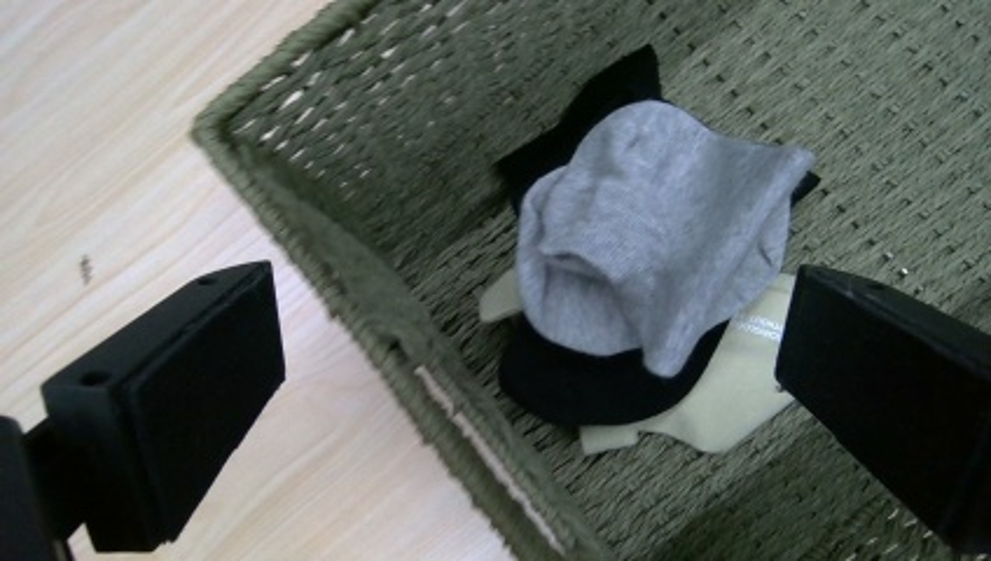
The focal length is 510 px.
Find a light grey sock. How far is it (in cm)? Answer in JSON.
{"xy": [655, 220], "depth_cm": 17.5}
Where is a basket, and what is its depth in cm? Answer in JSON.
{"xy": [358, 134], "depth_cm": 19.6}
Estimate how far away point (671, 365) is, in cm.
16.6
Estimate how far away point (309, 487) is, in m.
0.25
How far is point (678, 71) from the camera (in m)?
0.25
